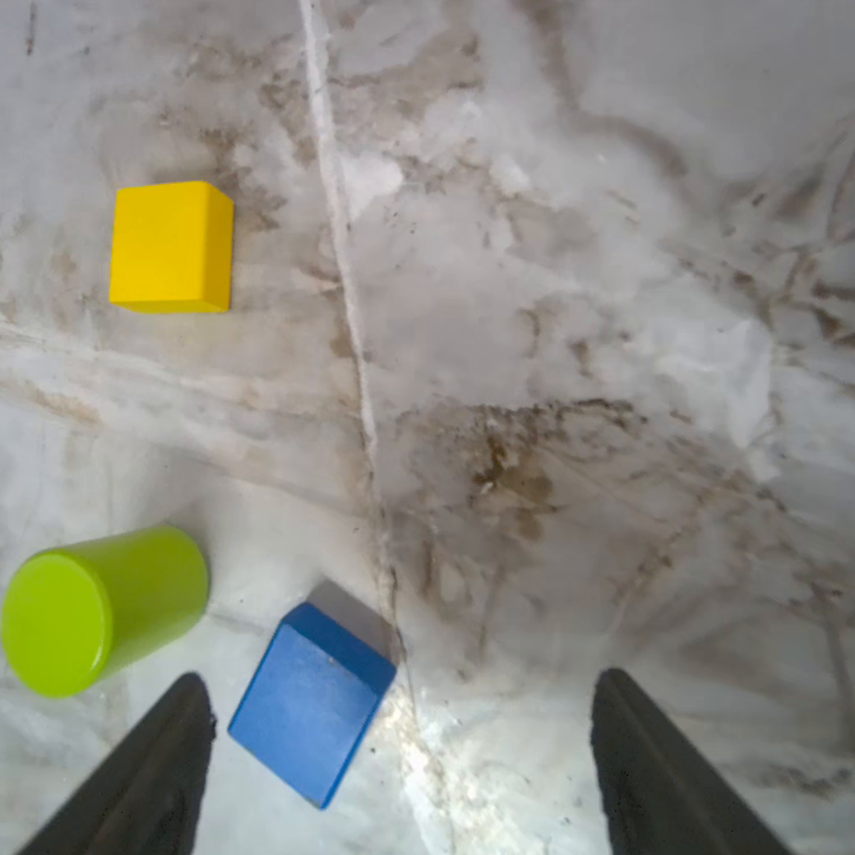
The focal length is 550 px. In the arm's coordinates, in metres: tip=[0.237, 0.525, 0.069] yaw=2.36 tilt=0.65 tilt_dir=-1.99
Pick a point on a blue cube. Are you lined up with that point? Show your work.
Blue cube: pixel (318, 686)
Where the gripper would land if lowered straight down: (446, 626)
Error right in the picture: about -0.028 m
Error up in the picture: about -0.010 m
Picture right, in the arm's axes = (cos(yaw), sin(yaw)) = (cos(2.36), sin(2.36)) = (-0.710, 0.704)
Picture up, in the arm's axes = (-sin(yaw), cos(yaw)) = (-0.704, -0.710)
Move = error right * picture right + error up * picture up = -0.028 * (-0.710, 0.704) + (-0.010) * (-0.704, -0.710) = (0.027, -0.013) m
New position = tip + move = (0.237, 0.525) + (0.027, -0.013) = (0.264, 0.512) m
Length of the move = sqrt(0.027^2 + (-0.013)^2) = 0.030 m
Lined up (within 0.02 m)? 0.030 >= 0.02, so no
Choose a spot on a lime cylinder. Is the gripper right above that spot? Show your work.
Lime cylinder: pixel (110, 597)
Where the gripper would land if lowered straight down: (446, 626)
Error right in the picture: about -0.068 m
Error up in the picture: about 0.012 m
Picture right, in the arm's axes = (cos(yaw), sin(yaw)) = (cos(2.36), sin(2.36)) = (-0.710, 0.704)
Picture up, in the arm's axes = (-sin(yaw), cos(yaw)) = (-0.704, -0.710)
Move = error right * picture right + error up * picture up = -0.068 * (-0.710, 0.704) + 0.012 * (-0.704, -0.710) = (0.040, -0.056) m
New position = tip + move = (0.237, 0.525) + (0.040, -0.056) = (0.277, 0.469) m
Length of the move = sqrt(0.040^2 + (-0.056)^2) = 0.069 m
Lined up (within 0.02 m)? 0.069 >= 0.02, so no
